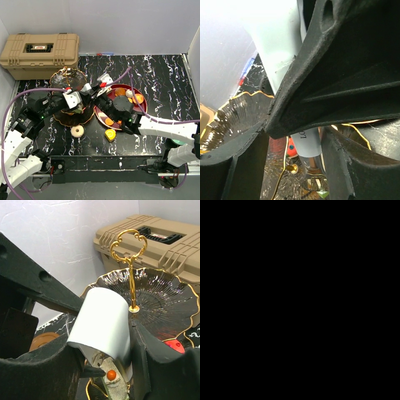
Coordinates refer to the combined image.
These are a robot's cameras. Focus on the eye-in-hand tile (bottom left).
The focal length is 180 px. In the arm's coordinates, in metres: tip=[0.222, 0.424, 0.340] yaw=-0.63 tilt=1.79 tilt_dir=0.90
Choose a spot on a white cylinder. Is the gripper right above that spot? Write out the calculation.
White cylinder: at (102, 318)
Where the gripper would land: (126, 387)
Gap right in the picture ≈ 0.004 m
Gap up in the picture ≈ -0.034 m (measured parallel to the ground, though from here the point appears above the landing spot)
Picture right, in the arm's axes = (cos(yaw), sin(yaw)) = (cos(-0.63), sin(-0.63)) = (0.808, -0.589)
Picture up, in the arm's axes = (-sin(yaw), cos(yaw)) = (0.589, 0.808)
Move = gap right × picture right + gap up × picture up = 0.004 × (0.808, -0.589) + (-0.034) × (0.589, 0.808) = (-0.017, -0.030) m
New position = tip + move = (0.222, 0.424) + (-0.017, -0.030) = (0.205, 0.394) m
Distance to move = √((-0.017)² + (-0.030)²) = 0.034 m
Lined up (within 0.02 m)? 0.034 ≥ 0.02, so no
